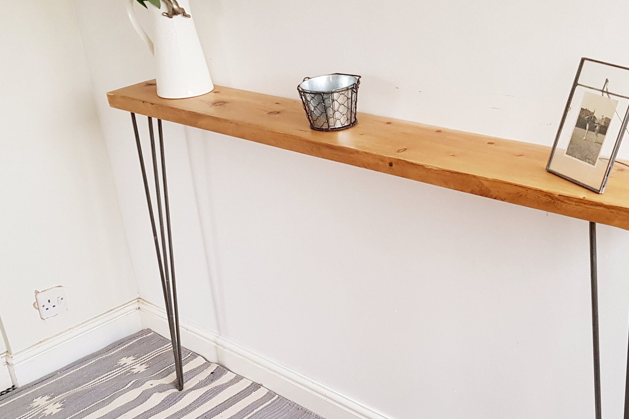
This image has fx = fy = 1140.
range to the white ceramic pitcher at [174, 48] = 2.4 m
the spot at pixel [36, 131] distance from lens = 2.9 m
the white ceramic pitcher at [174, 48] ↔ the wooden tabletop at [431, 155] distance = 0.7 m
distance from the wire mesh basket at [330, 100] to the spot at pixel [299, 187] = 0.4 m
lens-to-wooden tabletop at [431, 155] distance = 2.0 m
